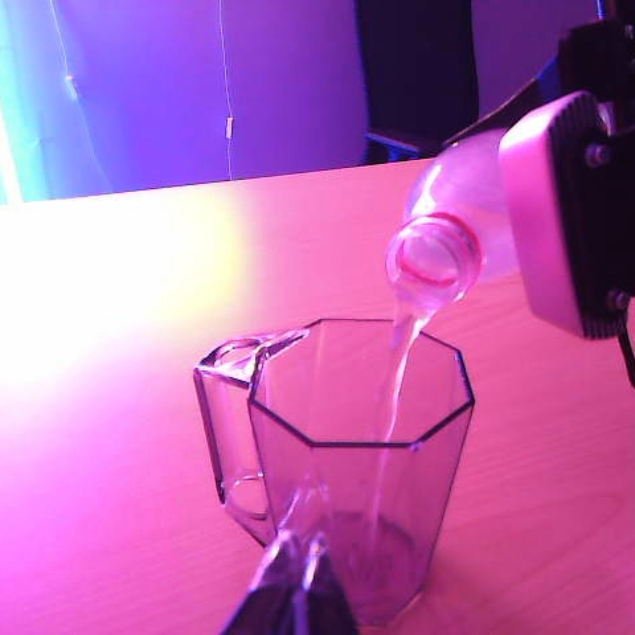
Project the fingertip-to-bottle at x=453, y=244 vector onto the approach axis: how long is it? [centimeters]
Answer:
13.8 cm.
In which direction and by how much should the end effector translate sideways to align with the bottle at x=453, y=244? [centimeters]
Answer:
4.0 cm right.
